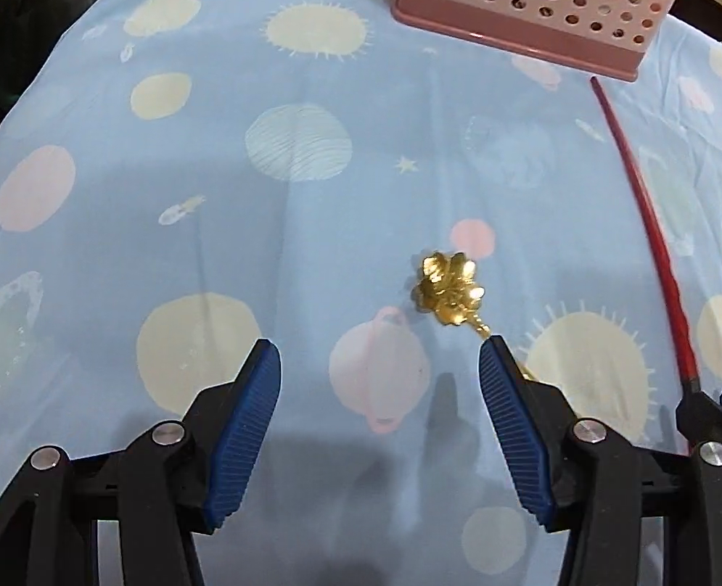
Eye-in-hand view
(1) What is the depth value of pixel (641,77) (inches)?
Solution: 10.0 in, roughly.
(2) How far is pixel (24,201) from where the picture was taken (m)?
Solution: Approximately 0.158 m.
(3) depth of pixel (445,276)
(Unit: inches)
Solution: Around 6.3 in.
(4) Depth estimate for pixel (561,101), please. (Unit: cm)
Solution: It's roughly 22.5 cm from the lens.
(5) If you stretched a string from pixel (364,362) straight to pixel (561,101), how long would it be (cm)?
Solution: approx 19.1 cm
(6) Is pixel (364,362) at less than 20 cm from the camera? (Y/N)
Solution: Y.
